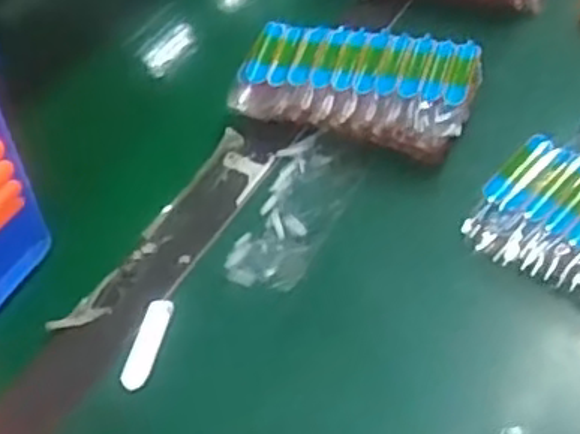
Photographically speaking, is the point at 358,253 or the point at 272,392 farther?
the point at 358,253

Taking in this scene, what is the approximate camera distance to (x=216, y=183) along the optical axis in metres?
0.60

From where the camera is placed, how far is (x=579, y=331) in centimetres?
48.2

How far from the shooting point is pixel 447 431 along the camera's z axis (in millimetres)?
472

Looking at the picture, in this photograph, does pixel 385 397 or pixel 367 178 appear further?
pixel 367 178

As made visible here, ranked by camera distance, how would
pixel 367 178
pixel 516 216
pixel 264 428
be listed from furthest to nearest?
pixel 367 178 > pixel 516 216 > pixel 264 428

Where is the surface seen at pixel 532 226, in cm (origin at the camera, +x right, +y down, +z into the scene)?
(14.6, 0.6, 51.6)

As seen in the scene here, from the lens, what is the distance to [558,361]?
0.48 meters

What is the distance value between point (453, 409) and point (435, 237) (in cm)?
11.4

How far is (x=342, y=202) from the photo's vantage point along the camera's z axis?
0.57 metres

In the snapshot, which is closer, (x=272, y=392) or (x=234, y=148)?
(x=272, y=392)

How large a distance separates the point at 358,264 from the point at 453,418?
4.46 inches

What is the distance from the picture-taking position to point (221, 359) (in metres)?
0.49

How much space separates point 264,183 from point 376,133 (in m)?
0.08

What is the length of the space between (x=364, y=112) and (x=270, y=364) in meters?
0.19

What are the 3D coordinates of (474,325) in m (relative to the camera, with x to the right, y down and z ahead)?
(0.107, 0.063, 0.501)

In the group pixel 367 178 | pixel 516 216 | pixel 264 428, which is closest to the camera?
pixel 264 428

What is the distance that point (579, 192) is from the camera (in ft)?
1.70

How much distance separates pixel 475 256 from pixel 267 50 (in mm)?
220

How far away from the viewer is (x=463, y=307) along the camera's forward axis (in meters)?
0.51

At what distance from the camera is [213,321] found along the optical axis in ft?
1.69

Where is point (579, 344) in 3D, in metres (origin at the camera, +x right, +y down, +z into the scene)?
(0.162, 0.072, 0.479)

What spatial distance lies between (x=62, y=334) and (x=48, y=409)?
5.5 centimetres
